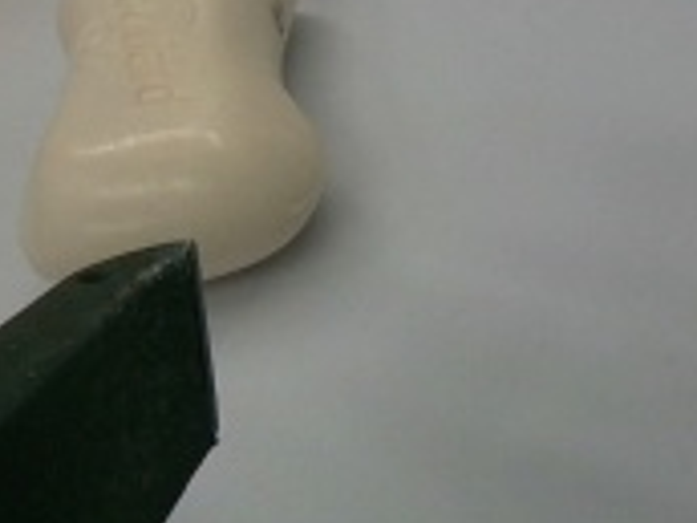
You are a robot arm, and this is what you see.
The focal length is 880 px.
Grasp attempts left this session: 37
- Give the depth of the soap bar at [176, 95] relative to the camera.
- The distance between the camera and the soap bar at [176, 95] comes out to 16 centimeters.
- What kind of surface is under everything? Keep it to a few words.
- A plain light grey surface
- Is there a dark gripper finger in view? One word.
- Yes
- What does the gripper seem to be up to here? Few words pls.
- Reaching for a cream-coloured object
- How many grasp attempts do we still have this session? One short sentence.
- There are 37 grasp attempts left this session.
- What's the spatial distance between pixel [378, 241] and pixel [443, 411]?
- Measured in 3D, the distance from pixel [378, 241] to pixel [443, 411] is 4 centimeters.
